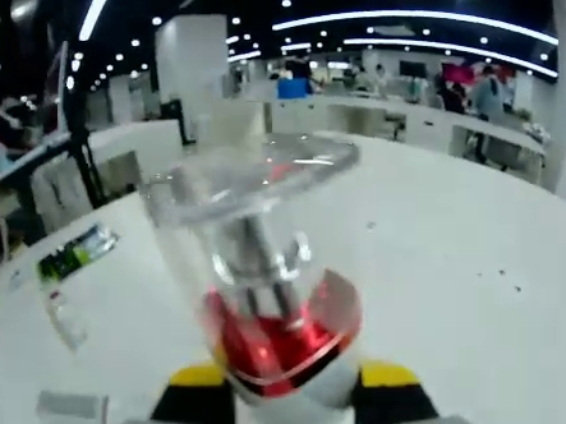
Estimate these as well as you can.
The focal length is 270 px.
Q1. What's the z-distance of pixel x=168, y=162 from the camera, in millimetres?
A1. ~1968 mm.

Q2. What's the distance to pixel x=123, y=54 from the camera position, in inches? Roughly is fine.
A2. ~162 in.

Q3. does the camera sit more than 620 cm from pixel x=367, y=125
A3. No.

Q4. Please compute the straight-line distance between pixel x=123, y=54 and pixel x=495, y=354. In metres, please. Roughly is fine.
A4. ~6.33 m.

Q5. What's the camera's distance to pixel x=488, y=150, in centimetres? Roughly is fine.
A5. ~230 cm.

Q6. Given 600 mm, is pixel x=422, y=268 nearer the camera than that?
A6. Yes.

